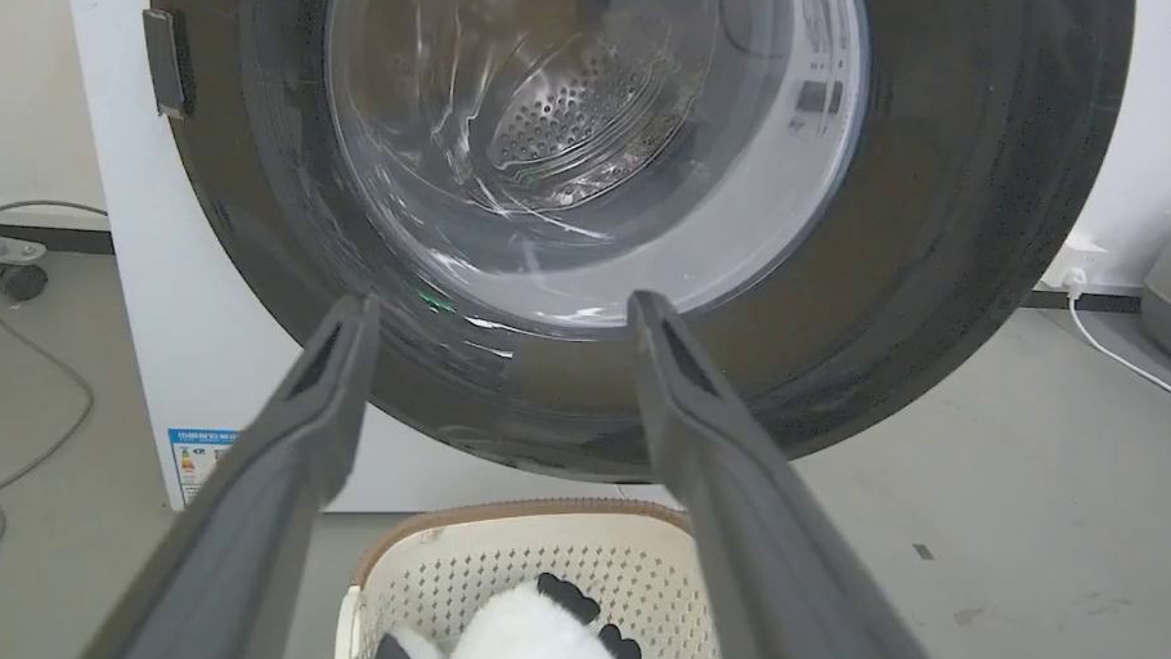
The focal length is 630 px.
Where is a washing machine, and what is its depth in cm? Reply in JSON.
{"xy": [517, 70], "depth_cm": 47.2}
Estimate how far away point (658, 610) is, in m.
0.557
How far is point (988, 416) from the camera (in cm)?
95.8
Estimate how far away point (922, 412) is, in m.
0.940
